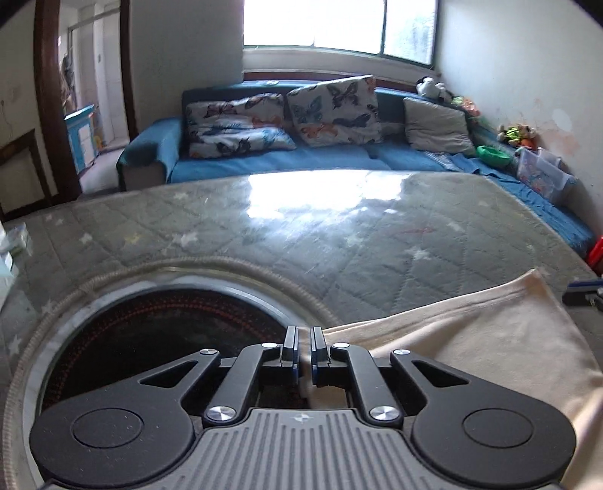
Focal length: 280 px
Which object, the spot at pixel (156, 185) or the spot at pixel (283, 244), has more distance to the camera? the spot at pixel (156, 185)
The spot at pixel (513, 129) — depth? 1.52 m
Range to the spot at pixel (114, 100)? 2.65 m
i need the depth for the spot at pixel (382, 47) 2.04 m
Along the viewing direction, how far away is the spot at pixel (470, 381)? 0.07 m
